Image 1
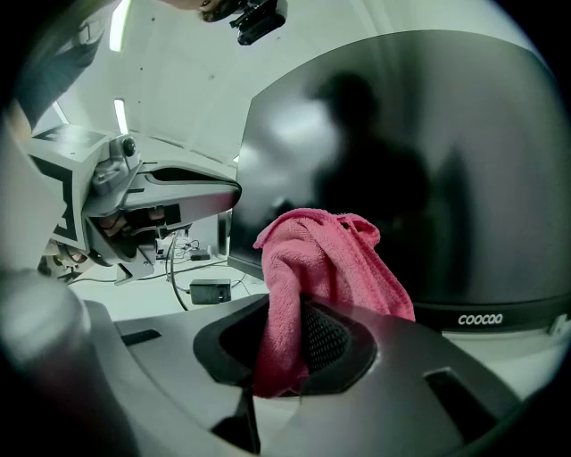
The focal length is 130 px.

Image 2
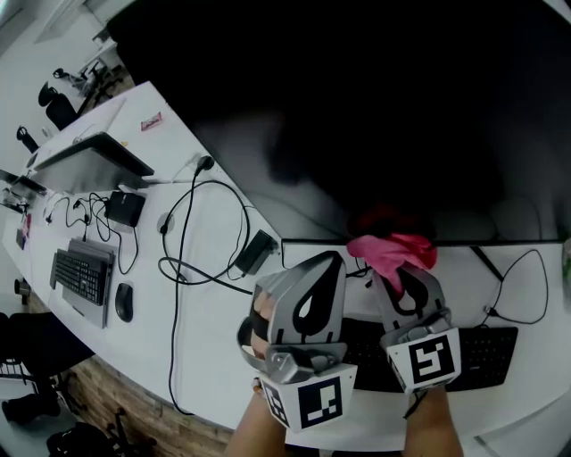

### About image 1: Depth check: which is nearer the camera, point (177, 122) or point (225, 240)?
point (225, 240)

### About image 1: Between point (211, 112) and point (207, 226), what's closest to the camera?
point (207, 226)

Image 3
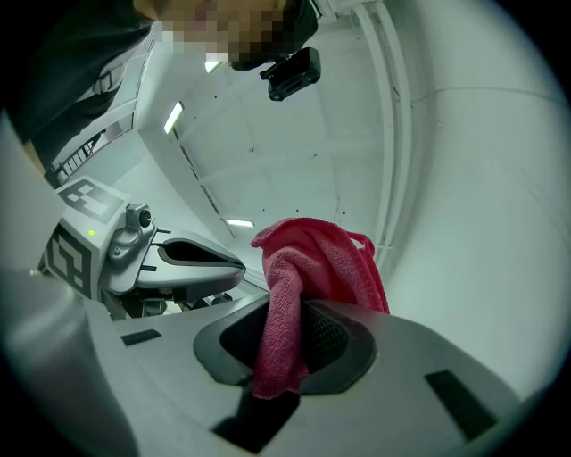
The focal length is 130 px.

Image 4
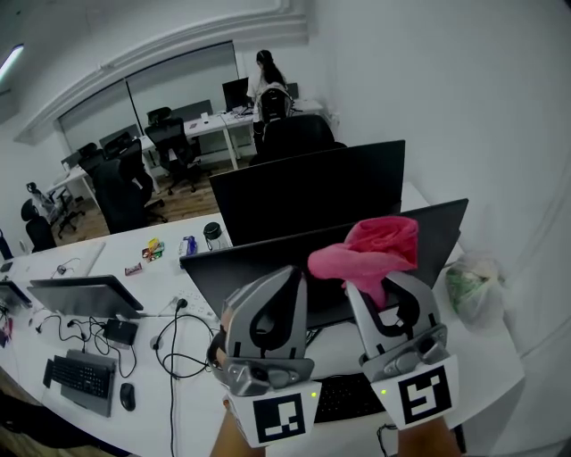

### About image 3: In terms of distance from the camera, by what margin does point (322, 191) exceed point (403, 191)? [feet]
4.1 feet

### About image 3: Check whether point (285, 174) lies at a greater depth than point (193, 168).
no

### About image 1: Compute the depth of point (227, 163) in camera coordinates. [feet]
15.1 feet

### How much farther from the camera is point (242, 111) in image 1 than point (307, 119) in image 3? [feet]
2.1 feet

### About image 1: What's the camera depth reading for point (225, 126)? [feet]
9.1 feet

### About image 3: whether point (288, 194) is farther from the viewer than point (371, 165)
yes

